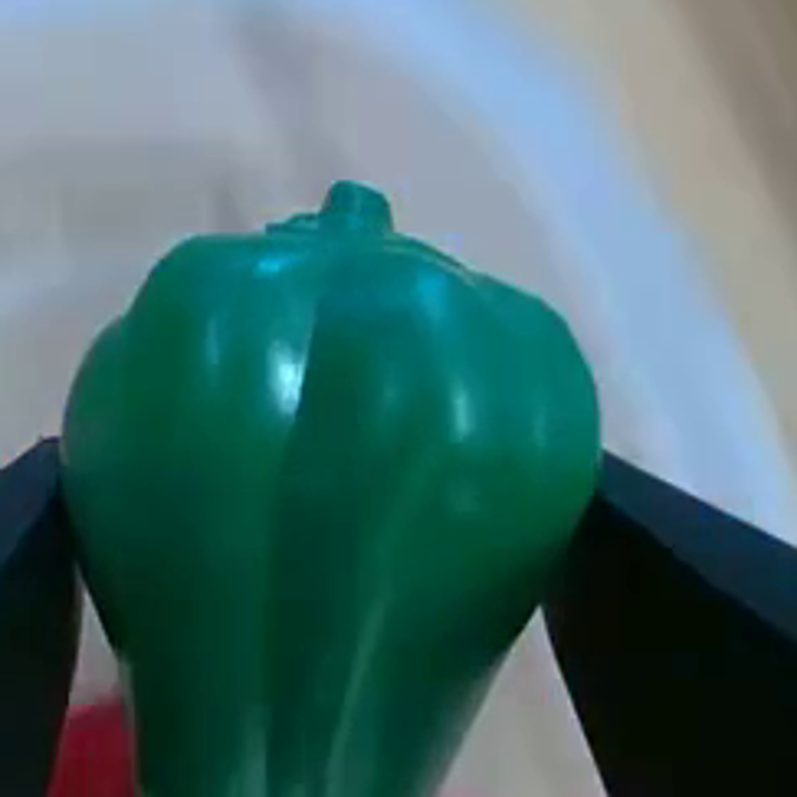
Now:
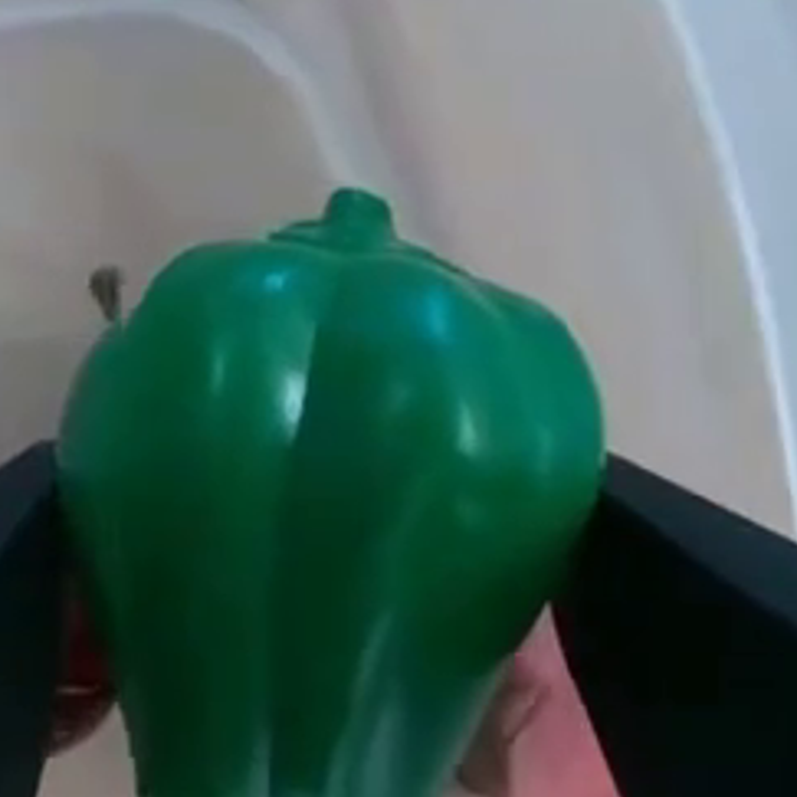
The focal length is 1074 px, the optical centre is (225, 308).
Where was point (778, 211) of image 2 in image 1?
[733, 407]
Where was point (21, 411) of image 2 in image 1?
hidden
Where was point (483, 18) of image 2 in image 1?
[456, 253]
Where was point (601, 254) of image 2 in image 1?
hidden
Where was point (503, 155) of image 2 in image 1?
hidden
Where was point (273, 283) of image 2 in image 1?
moved
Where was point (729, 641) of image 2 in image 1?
on the gripper
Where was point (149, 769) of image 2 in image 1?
on the gripper
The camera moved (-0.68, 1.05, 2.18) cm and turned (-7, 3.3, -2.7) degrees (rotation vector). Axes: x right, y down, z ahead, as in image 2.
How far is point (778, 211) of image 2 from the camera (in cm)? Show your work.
Same point in image 1: (733, 407)
Lens distortion: small
Corrected for the turn = (733, 407) rotated by (7, -3.3, 2.7) degrees = (655, 296)
Disparity in x = 655 − 778 = -123 px
Pixels from centre = 655 − 225 = 430 px
Depth = (focal length × move right − pixels from centre × move ahead) / disparity = (1074 × (-0.68) − 430 × 2.18) / (-123) = (-730.32 − 937.4) / (-123) = -1667.72 / (-123) = 13.6 cm
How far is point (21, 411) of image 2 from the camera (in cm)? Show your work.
Same point in image 1: hidden, so can't triangulate
Estimated depth ≈ 13.3 cm
